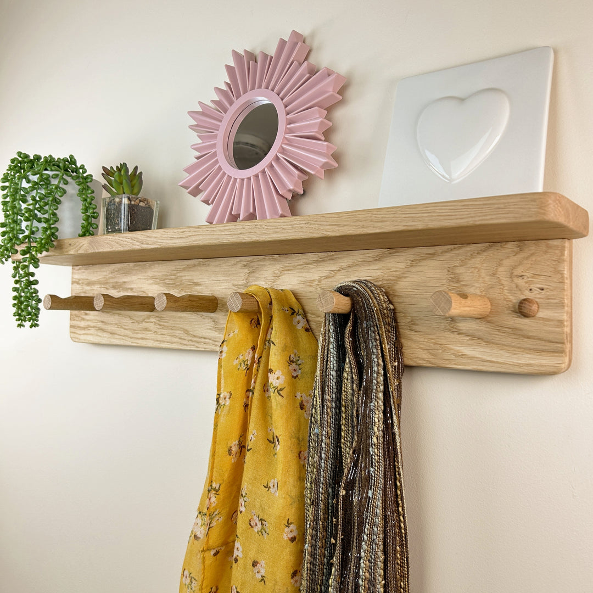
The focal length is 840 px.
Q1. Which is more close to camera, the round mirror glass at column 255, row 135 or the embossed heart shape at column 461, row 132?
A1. embossed heart shape

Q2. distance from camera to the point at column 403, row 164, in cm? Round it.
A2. 95

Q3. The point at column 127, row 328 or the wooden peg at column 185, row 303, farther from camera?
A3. point at column 127, row 328

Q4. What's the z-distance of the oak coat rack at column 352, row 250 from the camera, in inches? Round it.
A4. 39

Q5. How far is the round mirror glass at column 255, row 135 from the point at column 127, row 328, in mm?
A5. 358

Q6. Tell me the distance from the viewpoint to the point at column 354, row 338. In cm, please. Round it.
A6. 93

